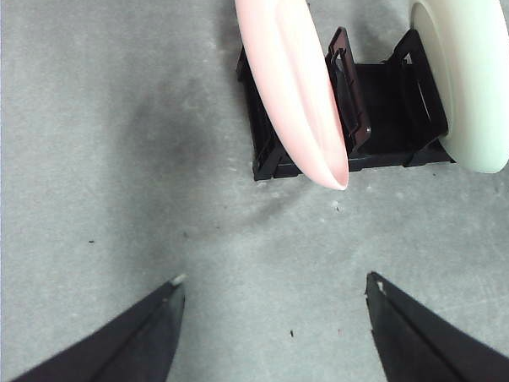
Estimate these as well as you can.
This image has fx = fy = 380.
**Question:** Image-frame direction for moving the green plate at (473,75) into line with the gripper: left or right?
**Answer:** left

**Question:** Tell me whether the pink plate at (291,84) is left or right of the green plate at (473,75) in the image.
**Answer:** left

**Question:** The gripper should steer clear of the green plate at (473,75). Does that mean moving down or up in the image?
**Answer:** down

